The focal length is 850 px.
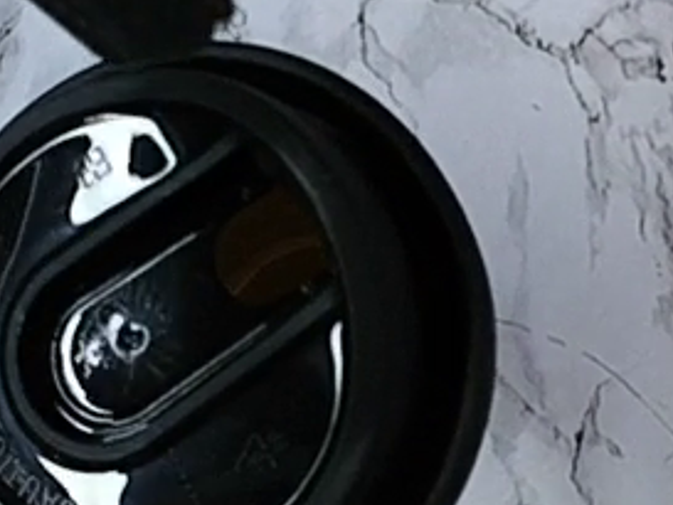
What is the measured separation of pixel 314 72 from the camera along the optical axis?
117 mm

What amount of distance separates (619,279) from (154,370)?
0.148 metres

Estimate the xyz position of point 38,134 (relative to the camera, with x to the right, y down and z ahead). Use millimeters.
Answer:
(-41, -16, 112)

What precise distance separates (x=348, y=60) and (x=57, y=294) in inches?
5.88

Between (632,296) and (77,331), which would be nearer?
(77,331)

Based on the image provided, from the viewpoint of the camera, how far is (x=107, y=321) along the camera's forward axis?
10.8 cm

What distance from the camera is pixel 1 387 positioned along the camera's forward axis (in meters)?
0.105

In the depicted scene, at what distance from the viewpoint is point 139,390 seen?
0.104m

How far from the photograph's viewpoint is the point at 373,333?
0.096m

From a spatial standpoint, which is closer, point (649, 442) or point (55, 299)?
point (55, 299)

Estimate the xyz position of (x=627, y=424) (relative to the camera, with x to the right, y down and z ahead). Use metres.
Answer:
(0.076, 0.045, 0.211)

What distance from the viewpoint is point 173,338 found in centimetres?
10.5

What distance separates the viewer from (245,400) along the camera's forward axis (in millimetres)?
100

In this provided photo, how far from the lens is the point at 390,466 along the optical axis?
0.322 ft

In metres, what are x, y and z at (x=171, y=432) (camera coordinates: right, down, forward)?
(-0.020, 0.022, 0.100)

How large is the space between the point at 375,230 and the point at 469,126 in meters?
0.136

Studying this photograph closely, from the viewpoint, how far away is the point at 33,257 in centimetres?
10.8

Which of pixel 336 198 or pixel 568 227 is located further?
pixel 568 227

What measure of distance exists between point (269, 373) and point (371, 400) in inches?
0.51

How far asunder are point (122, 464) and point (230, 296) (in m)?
0.025
